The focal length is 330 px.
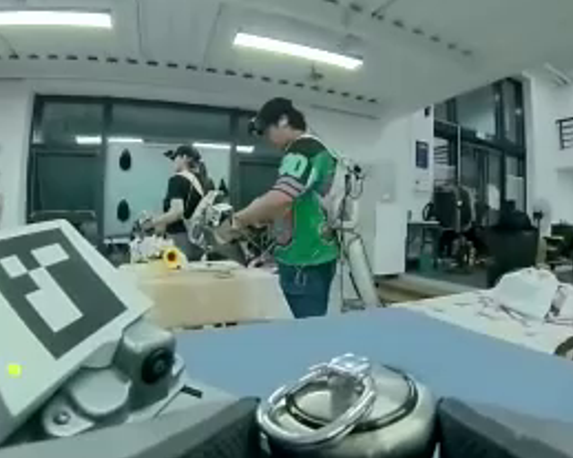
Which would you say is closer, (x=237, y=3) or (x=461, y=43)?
(x=237, y=3)

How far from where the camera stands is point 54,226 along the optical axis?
0.144m

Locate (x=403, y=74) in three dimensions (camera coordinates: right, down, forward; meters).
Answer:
(1.367, -1.899, 3.658)

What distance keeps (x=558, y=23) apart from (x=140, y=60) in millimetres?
4356

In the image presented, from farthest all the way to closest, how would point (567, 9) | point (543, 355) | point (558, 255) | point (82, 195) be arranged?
point (558, 255)
point (82, 195)
point (567, 9)
point (543, 355)

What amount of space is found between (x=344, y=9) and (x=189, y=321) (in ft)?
8.738

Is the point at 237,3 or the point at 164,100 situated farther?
the point at 164,100

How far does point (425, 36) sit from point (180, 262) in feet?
9.918

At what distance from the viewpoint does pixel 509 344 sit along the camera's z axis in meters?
0.435

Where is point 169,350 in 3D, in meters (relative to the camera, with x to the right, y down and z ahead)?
(-0.054, 0.054, 0.144)

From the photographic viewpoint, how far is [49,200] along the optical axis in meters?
3.750

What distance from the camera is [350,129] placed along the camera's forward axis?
469.6 centimetres

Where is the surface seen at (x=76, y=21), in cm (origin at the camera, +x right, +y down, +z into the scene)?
(-162.7, -154.6, 214.2)

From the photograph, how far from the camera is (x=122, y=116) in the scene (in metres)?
4.017

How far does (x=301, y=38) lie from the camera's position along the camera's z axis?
312.3cm

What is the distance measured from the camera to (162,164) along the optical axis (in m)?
4.225

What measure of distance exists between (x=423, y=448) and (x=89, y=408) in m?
0.117

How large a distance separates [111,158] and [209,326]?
11.444 feet

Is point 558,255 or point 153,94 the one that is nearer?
point 153,94

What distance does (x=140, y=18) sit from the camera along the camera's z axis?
108.71 inches

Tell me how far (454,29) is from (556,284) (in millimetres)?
2744

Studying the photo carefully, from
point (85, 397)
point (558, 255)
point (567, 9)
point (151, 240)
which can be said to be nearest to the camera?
point (85, 397)

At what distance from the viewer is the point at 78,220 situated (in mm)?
3832
